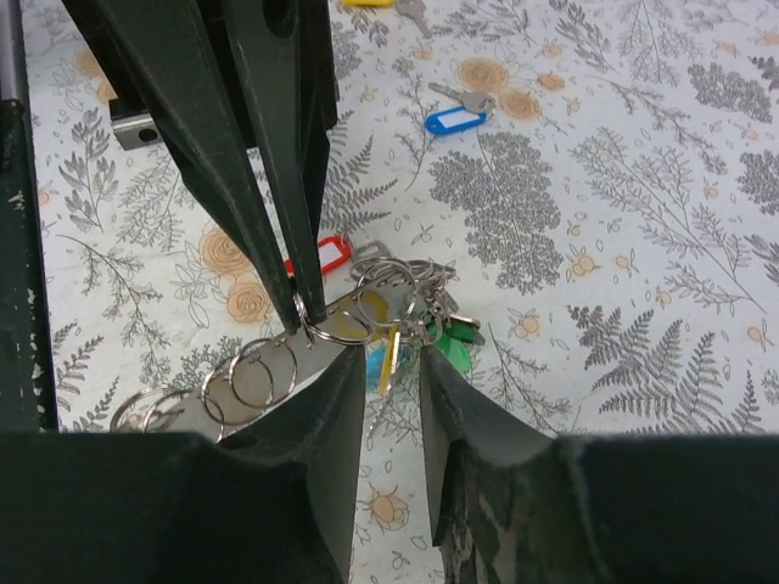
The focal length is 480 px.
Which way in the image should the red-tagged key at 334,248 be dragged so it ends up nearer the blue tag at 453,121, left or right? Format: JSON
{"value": "right"}

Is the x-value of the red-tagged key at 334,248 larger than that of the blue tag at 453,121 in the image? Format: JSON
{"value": "no"}

